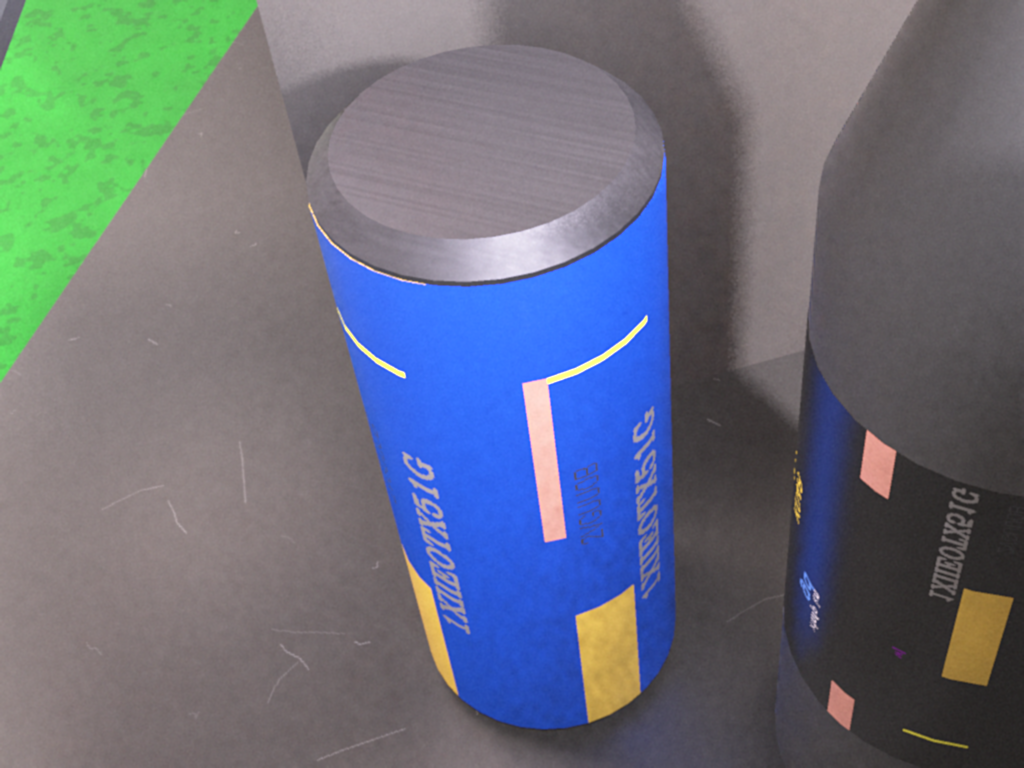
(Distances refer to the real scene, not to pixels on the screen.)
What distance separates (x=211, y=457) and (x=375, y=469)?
42mm

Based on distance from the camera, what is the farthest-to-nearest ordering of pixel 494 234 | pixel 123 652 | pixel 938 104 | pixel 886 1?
pixel 123 652, pixel 886 1, pixel 494 234, pixel 938 104

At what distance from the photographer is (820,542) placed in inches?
8.27

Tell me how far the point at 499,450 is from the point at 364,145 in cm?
5.0

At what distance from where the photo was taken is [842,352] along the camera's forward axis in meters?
0.18

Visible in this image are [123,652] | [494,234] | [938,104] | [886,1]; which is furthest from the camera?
[123,652]

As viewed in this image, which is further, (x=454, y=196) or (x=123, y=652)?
(x=123, y=652)

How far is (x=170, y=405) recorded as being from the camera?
1.167 feet

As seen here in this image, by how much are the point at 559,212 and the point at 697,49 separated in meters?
0.10

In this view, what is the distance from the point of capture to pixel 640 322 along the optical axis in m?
0.21

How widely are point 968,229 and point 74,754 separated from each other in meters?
0.22

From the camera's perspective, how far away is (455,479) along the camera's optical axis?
0.724ft

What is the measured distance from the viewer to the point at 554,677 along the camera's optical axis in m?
0.26

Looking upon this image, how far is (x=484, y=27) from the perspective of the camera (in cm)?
25.5

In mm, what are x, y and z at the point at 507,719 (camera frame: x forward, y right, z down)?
(279, -1, 68)

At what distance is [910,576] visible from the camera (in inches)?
7.63

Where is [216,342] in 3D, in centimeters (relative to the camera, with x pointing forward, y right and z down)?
(37.0, -7.9, -1.1)

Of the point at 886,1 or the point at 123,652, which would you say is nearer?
the point at 886,1

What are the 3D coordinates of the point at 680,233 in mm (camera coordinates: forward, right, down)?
(306, 37, -33)

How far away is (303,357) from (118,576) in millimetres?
76

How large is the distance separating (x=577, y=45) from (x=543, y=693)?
4.92 inches

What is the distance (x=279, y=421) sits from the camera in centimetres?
34.8
